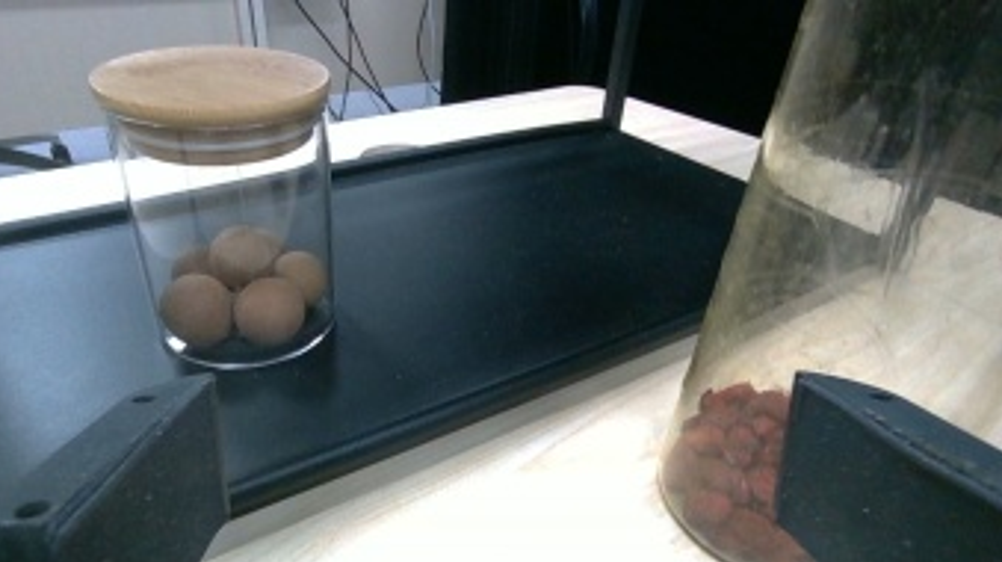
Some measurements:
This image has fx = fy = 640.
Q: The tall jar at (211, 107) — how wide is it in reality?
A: 0.058 m
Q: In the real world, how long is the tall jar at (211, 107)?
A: 0.102 m
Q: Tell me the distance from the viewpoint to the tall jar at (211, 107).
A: 0.165 m
